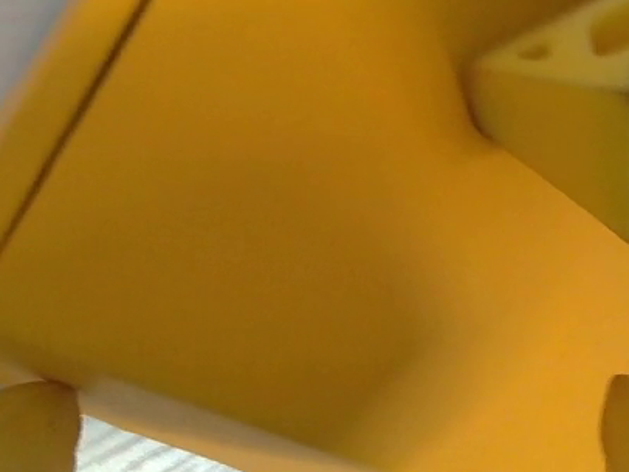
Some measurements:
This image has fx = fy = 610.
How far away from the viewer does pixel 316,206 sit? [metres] 0.09m.
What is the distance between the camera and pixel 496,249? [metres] 0.11m.
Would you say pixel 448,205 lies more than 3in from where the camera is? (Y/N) Y.
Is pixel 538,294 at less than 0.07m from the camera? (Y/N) N.
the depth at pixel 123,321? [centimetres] 8cm.
